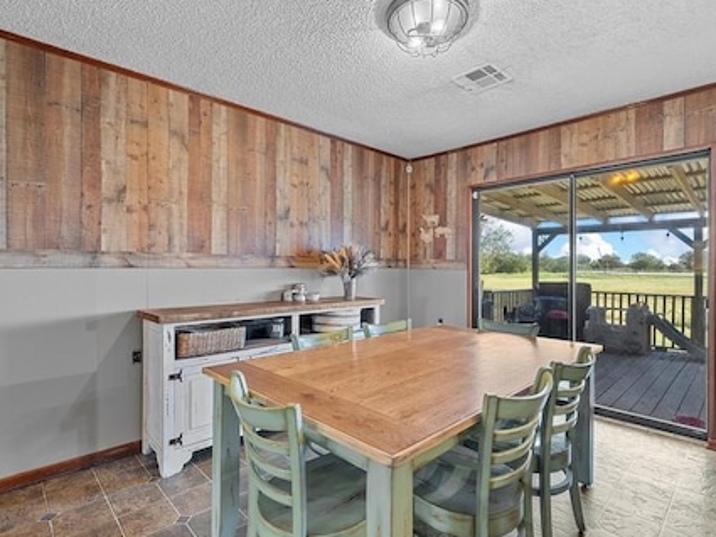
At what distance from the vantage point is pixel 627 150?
322 centimetres

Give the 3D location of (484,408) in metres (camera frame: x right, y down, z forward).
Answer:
(0.40, 0.44, 1.27)

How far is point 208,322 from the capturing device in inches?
107

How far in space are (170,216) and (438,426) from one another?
2.54m

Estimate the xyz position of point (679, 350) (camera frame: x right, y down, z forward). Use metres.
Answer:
(2.59, 0.66, 3.22)

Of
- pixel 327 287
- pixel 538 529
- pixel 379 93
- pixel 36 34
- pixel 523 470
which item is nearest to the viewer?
pixel 523 470

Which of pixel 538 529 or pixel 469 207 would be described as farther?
pixel 469 207

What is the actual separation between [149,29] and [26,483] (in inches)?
105

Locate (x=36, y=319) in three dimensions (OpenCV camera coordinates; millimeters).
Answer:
(-1896, 300, 2428)

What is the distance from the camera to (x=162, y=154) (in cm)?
294

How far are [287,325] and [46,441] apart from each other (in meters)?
1.65

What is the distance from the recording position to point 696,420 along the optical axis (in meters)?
3.06

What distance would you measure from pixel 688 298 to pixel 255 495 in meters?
3.39

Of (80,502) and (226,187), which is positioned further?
(226,187)

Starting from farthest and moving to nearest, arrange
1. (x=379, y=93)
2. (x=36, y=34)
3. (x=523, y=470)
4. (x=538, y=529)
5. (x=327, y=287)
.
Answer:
(x=327, y=287) > (x=379, y=93) > (x=36, y=34) > (x=538, y=529) > (x=523, y=470)

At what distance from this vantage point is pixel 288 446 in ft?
3.96

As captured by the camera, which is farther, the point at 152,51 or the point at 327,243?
the point at 327,243

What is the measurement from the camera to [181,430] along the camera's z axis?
2542mm

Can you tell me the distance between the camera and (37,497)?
2.25m

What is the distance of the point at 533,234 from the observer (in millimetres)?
3903

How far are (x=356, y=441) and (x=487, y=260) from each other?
357 cm

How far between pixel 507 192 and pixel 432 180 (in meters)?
0.88

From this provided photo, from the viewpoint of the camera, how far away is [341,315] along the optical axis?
342 cm
